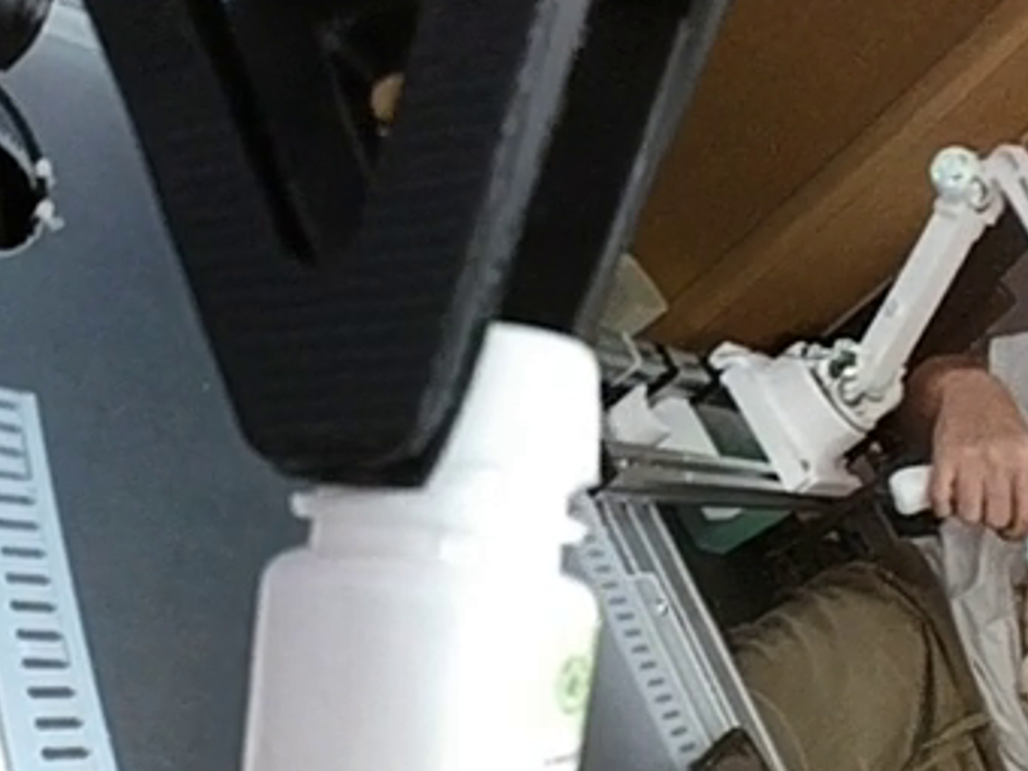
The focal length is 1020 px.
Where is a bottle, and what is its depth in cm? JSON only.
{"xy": [421, 669], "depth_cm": 7.1}
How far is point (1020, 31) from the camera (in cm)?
202.6
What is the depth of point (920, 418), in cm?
79.5
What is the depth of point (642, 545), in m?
0.646
